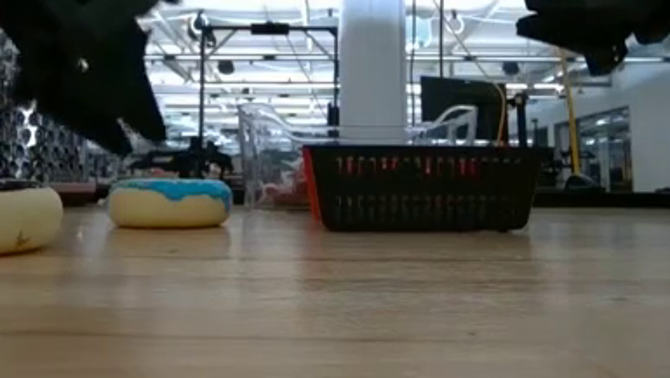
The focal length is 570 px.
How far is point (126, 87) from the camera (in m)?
0.38
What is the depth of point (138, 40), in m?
0.38
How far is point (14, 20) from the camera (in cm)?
37.3
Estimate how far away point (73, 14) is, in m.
0.32
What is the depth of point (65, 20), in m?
0.32
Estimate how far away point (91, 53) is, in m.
0.35
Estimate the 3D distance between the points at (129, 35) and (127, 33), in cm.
0.2
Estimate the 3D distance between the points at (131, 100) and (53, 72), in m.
0.10
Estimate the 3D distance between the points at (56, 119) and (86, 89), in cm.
8.7
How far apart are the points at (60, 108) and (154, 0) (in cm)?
13.9
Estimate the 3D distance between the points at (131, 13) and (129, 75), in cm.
5.6
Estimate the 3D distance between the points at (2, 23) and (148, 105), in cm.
11.0
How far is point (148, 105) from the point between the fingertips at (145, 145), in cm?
4.8
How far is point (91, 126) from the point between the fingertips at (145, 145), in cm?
4.9
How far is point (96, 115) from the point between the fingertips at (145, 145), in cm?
5.2
